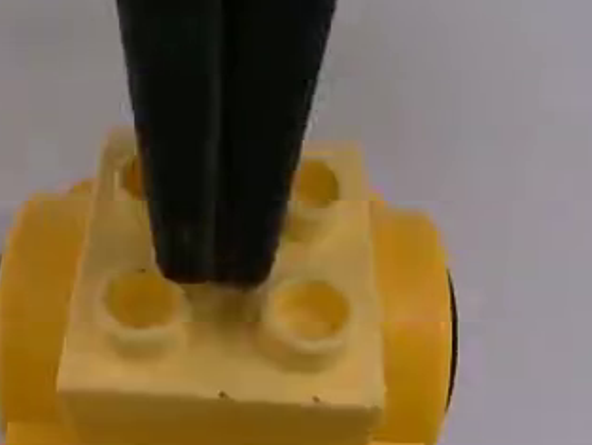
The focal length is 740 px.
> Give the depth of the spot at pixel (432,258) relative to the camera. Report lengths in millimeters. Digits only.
94
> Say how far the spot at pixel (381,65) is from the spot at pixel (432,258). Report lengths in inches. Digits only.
3.1
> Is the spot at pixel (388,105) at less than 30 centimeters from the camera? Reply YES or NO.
YES
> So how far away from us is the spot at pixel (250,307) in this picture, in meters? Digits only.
0.075
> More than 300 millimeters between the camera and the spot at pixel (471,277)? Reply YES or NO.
NO
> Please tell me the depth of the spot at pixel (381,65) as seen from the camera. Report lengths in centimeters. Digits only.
16.5
